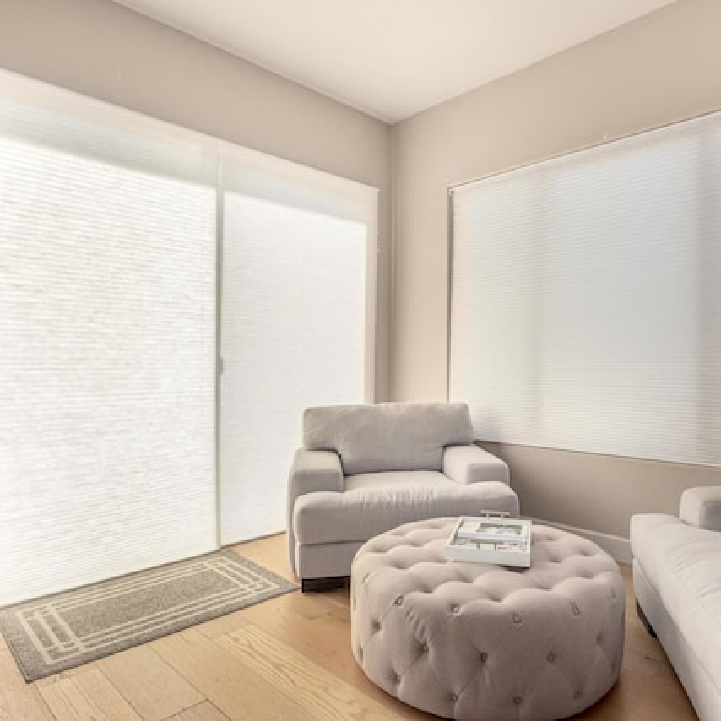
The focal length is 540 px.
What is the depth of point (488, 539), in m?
1.908
